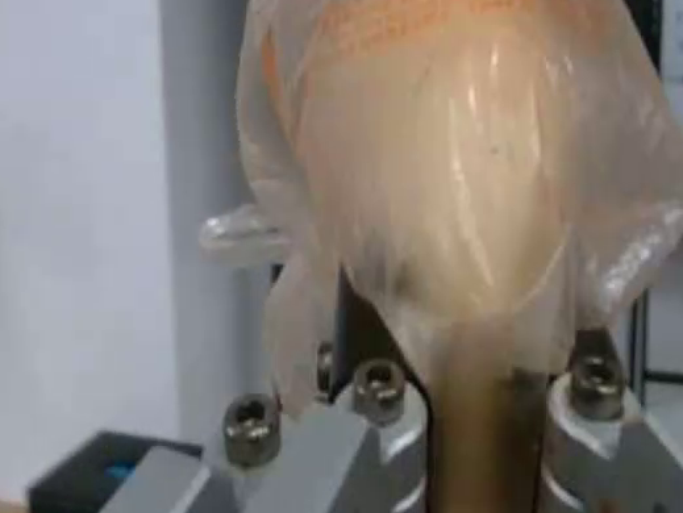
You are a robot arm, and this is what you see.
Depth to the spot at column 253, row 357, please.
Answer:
92.7 centimeters
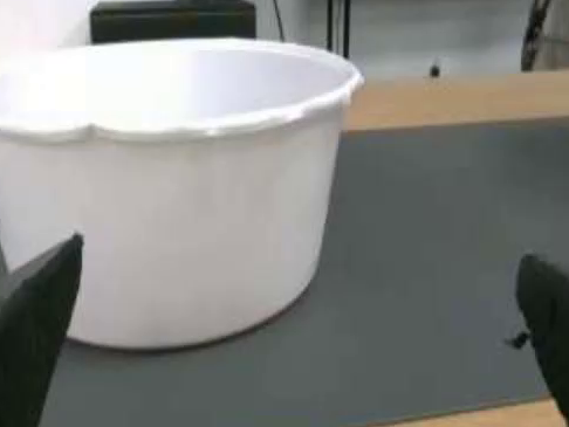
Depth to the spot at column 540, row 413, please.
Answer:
26.0 centimeters
